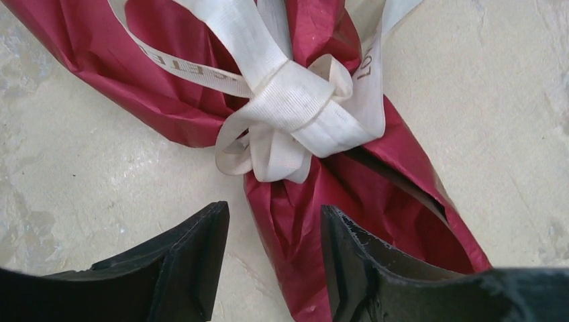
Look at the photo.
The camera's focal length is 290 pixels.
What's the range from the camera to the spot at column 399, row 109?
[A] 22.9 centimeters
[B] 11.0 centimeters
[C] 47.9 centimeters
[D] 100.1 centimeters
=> A
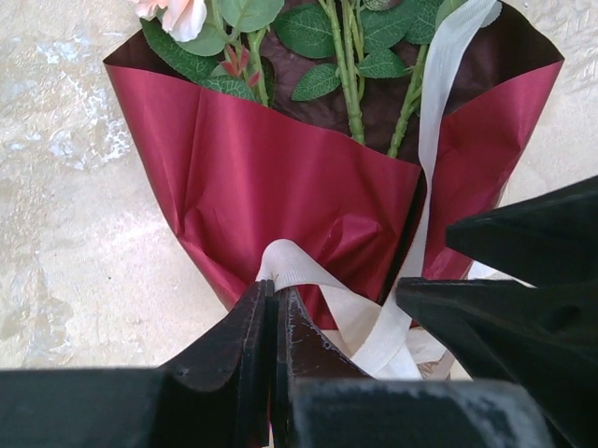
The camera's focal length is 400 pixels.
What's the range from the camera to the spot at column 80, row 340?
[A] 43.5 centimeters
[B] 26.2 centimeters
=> B
